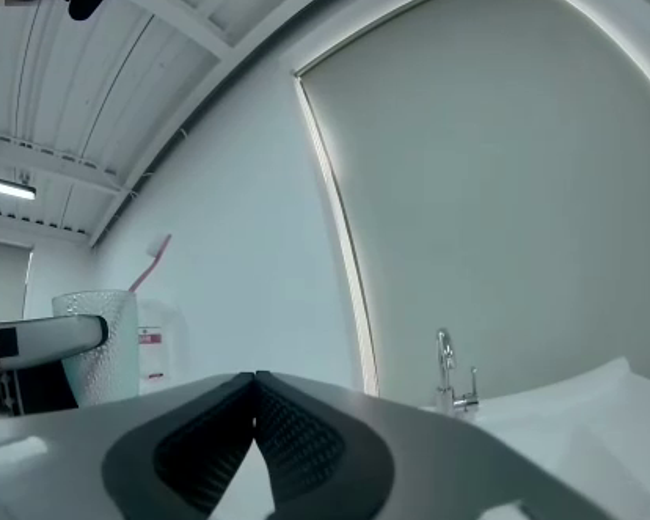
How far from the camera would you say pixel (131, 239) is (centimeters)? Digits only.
182.5
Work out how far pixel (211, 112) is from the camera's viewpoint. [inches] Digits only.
56.8
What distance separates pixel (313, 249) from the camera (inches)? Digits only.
33.7
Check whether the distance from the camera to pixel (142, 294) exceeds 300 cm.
No.
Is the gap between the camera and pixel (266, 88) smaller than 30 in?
No.
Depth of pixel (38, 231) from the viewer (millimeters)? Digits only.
1891
